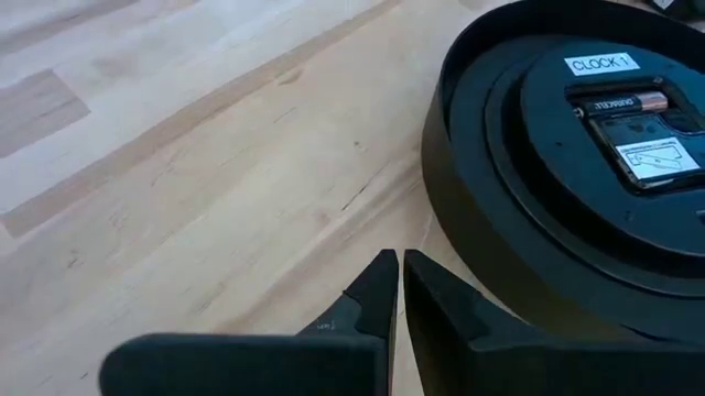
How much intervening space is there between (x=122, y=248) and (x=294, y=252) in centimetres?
7.6

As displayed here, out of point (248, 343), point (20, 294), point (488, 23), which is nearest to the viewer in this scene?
point (248, 343)

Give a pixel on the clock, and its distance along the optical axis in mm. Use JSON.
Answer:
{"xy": [585, 165], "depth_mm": 151}

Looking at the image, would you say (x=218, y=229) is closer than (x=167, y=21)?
Yes

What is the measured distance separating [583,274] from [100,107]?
9.72 inches

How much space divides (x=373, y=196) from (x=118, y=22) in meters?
0.196

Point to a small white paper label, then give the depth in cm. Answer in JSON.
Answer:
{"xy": [600, 64], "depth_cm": 18.2}

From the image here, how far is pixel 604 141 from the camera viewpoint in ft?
0.517

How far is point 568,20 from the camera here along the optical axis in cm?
20.8

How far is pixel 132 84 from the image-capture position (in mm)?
200

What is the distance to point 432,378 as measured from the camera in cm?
6.9

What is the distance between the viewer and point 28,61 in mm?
199

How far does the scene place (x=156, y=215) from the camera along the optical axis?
0.546ft

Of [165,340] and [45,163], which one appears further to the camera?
[45,163]

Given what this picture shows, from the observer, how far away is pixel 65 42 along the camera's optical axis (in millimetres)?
208

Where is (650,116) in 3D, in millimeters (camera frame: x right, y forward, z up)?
(140, 167, 40)

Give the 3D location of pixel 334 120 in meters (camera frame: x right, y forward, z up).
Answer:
(-0.012, 0.205, 0.046)

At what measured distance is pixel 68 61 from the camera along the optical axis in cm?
20.2

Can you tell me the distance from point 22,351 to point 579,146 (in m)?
0.241

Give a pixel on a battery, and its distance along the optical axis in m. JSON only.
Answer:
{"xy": [617, 105], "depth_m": 0.169}
